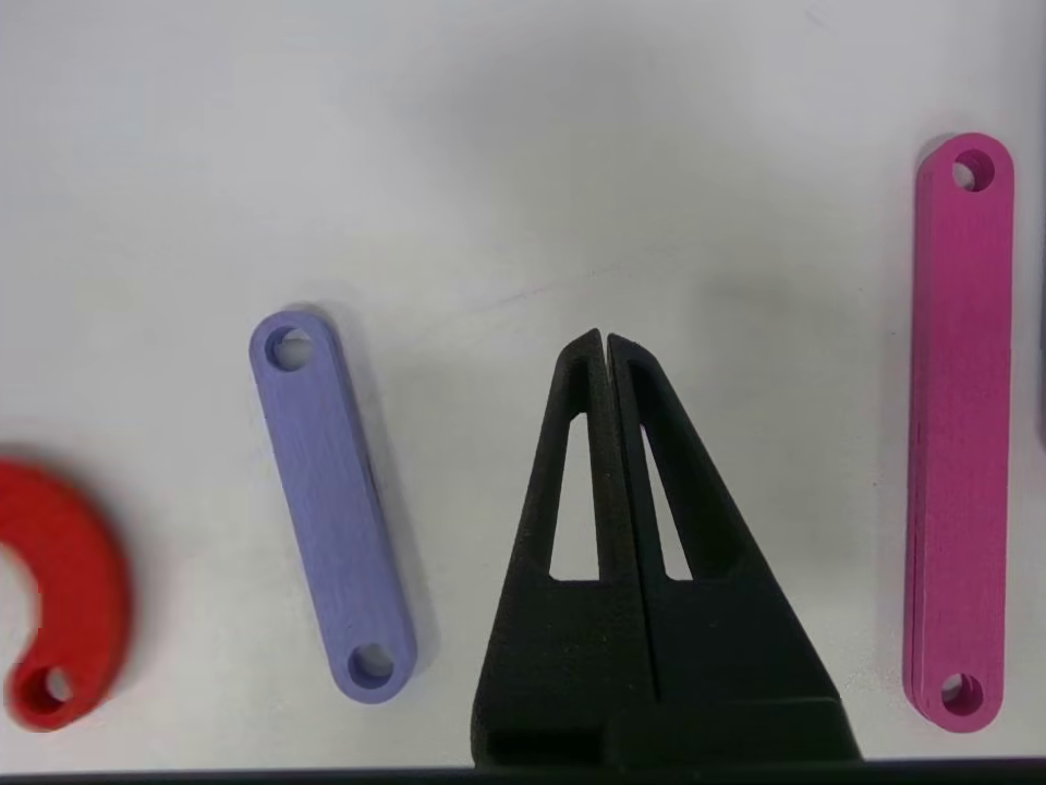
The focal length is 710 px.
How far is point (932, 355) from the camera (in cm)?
15.1
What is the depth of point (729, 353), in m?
0.159
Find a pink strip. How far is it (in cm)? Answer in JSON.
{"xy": [960, 377], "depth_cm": 15.0}
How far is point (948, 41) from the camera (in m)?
0.161
